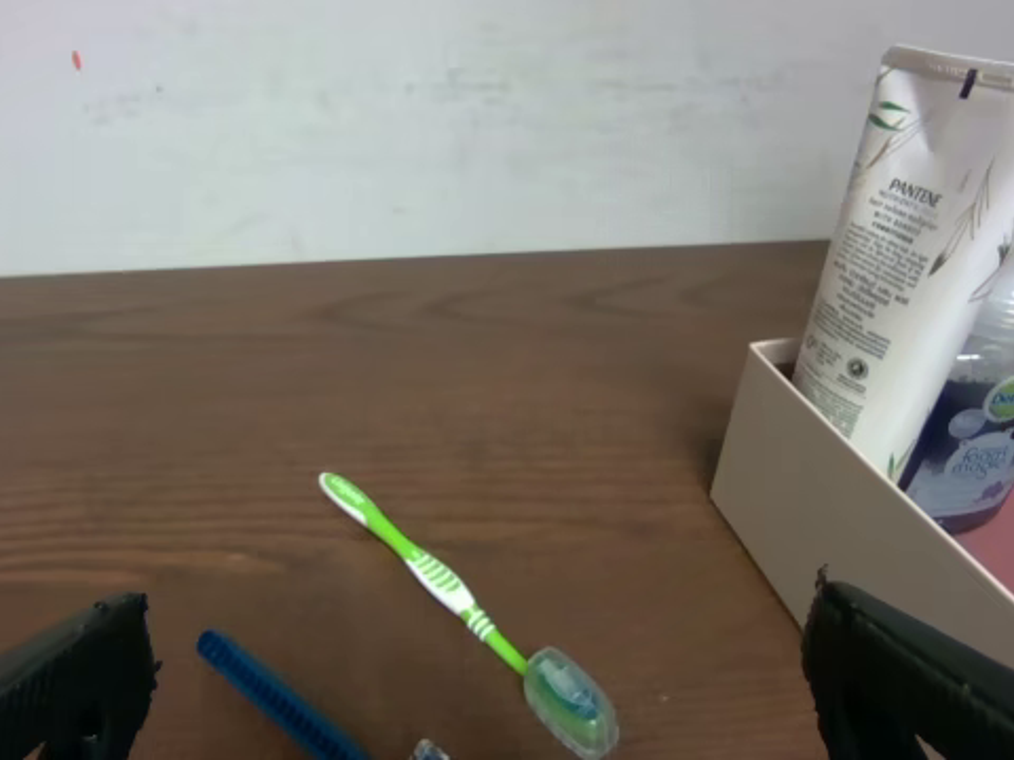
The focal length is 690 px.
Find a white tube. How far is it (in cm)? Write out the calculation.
Pixel: (974, 119)
Edges: (817, 406), (996, 64)
Size in pixels = √((996 − 817)² + (406 − 64)²) = 386 px
Real size ≈ 12.3 cm
Distance from the camera = focal length × real size / size in pixels = 690 × 12.3 / 386 = 22.0 cm
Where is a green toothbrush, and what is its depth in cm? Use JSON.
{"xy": [567, 697], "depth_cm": 23.7}
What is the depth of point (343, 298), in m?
0.539
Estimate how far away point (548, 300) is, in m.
0.538
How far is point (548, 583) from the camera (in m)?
0.306
